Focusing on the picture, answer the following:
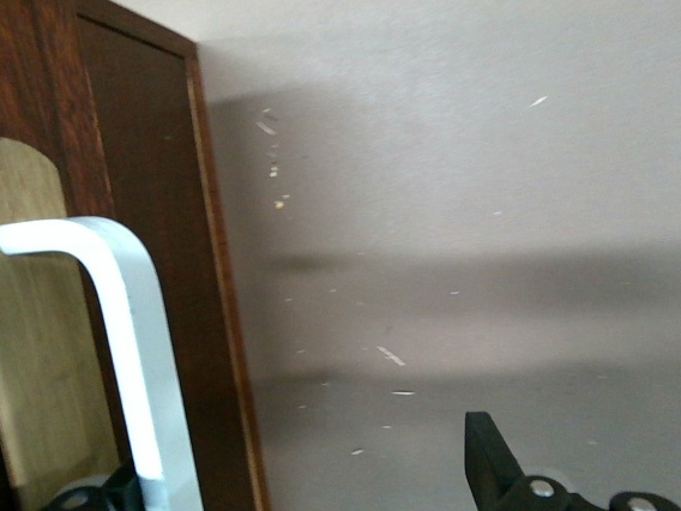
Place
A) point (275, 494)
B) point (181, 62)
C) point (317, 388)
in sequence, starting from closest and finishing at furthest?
point (181, 62) < point (317, 388) < point (275, 494)

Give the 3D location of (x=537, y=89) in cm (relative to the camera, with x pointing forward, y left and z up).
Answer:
(21.5, -9.4, 7.9)

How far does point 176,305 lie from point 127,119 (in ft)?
0.29

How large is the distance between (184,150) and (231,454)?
16.9cm

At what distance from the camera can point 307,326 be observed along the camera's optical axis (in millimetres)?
269

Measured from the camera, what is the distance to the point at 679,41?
196 millimetres

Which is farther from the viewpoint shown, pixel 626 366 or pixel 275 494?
pixel 275 494

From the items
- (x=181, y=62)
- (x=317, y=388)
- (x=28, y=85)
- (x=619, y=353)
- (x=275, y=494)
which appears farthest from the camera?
(x=275, y=494)

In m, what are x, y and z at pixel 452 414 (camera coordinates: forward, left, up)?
(0.254, -0.062, -0.088)

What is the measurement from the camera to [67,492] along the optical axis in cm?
11.2

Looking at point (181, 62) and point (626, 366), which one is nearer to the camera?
point (626, 366)

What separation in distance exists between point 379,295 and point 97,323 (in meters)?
0.15

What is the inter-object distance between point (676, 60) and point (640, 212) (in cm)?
6.8

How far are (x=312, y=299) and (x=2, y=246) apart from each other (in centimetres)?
16.4

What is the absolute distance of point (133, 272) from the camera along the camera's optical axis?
112 millimetres

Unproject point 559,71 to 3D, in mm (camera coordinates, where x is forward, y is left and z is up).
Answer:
(211, -102, 86)

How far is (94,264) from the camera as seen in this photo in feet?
0.36

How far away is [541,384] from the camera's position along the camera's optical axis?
237mm

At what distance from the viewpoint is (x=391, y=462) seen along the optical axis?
0.881 ft

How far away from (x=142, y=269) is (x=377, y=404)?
18.5 cm

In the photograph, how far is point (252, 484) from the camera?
0.28m

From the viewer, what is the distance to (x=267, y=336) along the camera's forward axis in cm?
27.7
